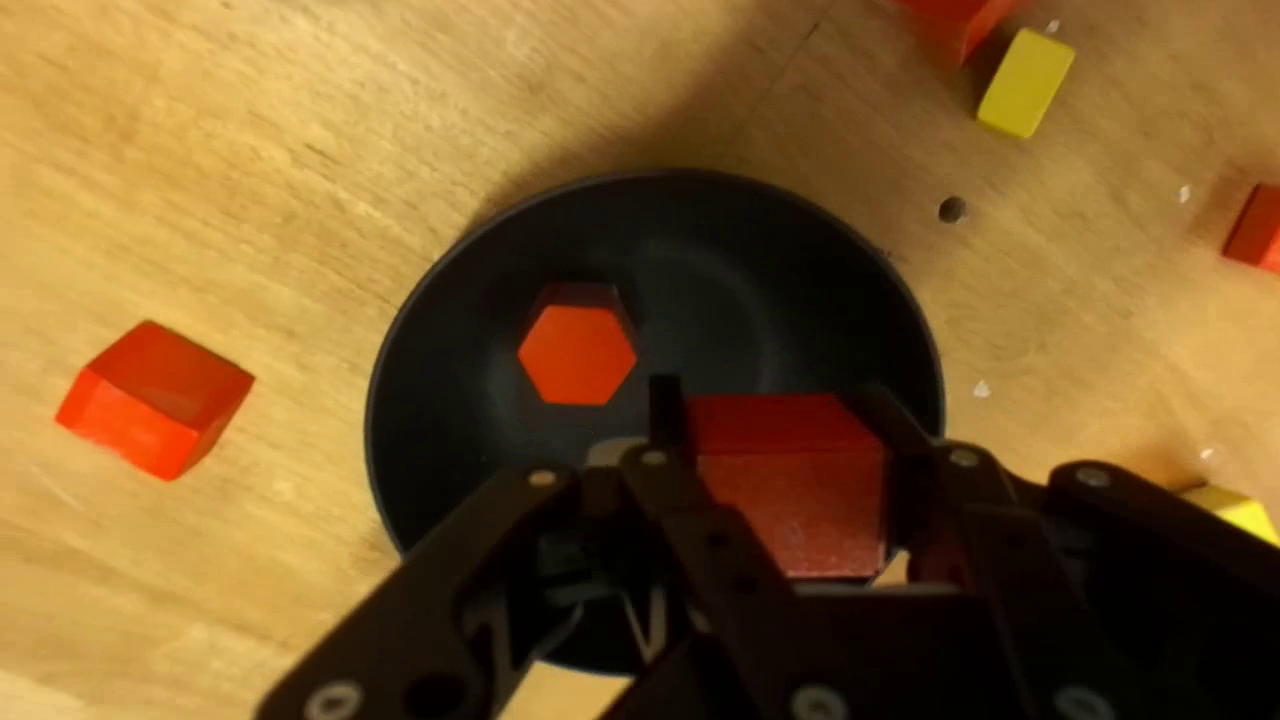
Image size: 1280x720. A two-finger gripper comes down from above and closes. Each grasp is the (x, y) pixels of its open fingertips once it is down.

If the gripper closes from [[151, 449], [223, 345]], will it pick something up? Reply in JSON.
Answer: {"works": true}

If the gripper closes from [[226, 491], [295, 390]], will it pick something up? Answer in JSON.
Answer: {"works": false, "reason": "slips"}

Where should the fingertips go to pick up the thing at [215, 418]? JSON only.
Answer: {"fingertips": [[101, 296], [224, 483]]}

